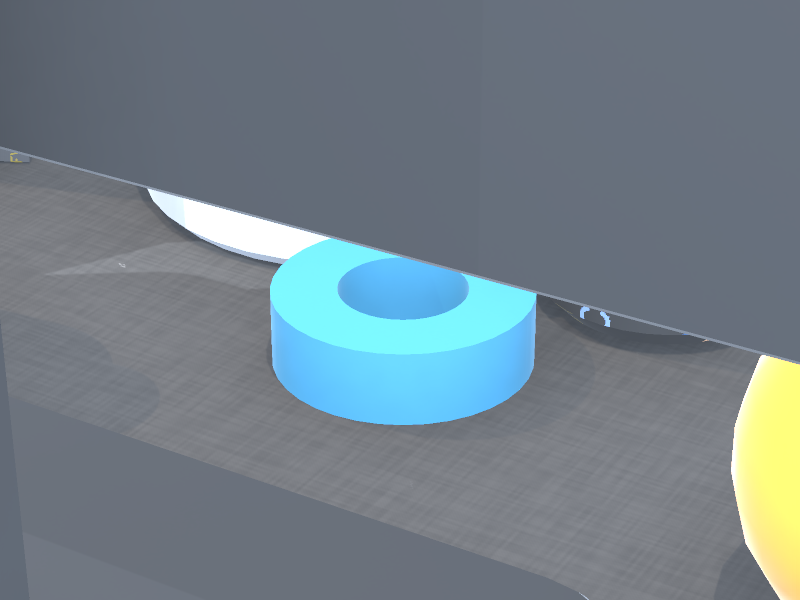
(1) From the camera, how far is the spot at (357,445)?
(1) 273 mm (2) 863 mm (3) 485 mm (4) 153 mm
Solution: 3
(2) Calculate the distance from the spot at (603,598) to the spot at (283,191).
(1) 323 mm (2) 117 mm (3) 230 mm (4) 164 mm
Solution: 4
(3) the spot at (722,14) or the spot at (142,598) nearer to camera
(1) the spot at (722,14) (2) the spot at (142,598)
Solution: 1
(4) Given the spot at (603,598) and the spot at (607,198), return the one farther from the camera.
(1) the spot at (607,198) (2) the spot at (603,598)
Solution: 2
(5) Report the point-to-point distance between the spot at (722,14) and the spot at (142,598).
(1) 113 mm (2) 209 mm (3) 385 mm
Solution: 2
